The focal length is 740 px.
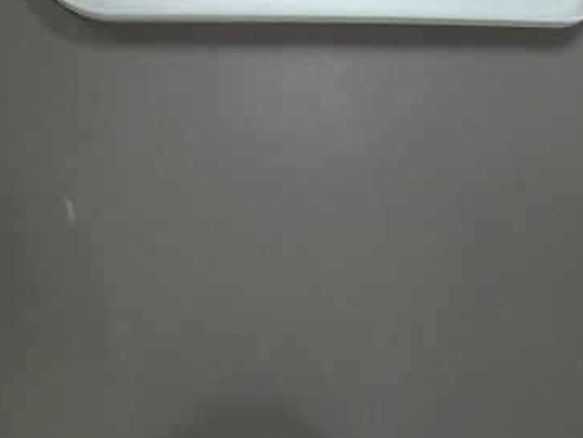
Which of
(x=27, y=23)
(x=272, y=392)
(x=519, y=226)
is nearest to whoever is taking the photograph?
(x=272, y=392)

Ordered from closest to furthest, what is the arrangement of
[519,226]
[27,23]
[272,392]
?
[272,392] → [27,23] → [519,226]

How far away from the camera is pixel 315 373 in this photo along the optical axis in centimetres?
32.8

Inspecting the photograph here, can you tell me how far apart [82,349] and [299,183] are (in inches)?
4.82

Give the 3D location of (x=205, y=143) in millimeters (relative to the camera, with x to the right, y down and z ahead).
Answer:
(-40, -36, 346)

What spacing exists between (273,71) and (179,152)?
0.213 feet

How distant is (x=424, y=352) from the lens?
0.342m

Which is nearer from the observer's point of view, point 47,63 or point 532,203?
point 47,63

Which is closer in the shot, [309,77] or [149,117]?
[149,117]

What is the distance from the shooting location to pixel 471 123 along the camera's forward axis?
382 millimetres

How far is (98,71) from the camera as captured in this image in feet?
1.129

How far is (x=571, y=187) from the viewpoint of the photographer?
385 millimetres

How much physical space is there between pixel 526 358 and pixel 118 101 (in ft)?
0.735

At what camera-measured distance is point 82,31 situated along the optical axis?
1.141 ft

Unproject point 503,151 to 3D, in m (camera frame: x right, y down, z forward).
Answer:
(0.109, -0.035, 0.382)

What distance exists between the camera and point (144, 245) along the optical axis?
32.7 centimetres

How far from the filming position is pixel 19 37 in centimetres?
34.0

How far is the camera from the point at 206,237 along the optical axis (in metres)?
0.334

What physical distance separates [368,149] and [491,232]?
72 mm

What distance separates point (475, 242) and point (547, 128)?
7.9 centimetres

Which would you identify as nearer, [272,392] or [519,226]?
[272,392]

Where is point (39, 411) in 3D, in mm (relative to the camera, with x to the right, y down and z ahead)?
(-101, 77, 299)

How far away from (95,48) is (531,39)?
233mm
